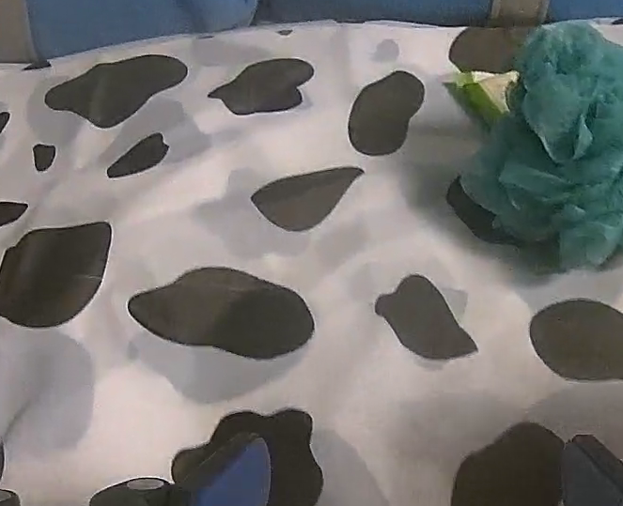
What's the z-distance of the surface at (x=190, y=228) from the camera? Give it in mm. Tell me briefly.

354 millimeters or so.

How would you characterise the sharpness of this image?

Somewhat soft and grainy

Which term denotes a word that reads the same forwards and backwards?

A palindrome

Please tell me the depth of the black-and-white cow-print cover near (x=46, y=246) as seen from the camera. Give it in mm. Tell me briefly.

Approximately 349 millimeters.

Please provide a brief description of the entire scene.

A white fabric with irregular dark patches fills most of the view, and a ruffled teal mesh pouf rests on it at the right, partly covering a small green and white object. Blue items run along the top edge, while parts of the gripper appear along the bottom edge.

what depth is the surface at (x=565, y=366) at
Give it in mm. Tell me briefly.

292 millimeters or so.

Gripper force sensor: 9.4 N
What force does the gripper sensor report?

The gripper sensor reports a force of 9.4 N.

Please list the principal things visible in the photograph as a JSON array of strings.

["white fabric with dark patches", "teal mesh pouf", "green and white object", "blue items along the top edge", "gripper parts"]

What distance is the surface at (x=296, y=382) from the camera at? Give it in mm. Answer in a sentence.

Its depth is about 295 millimeters.

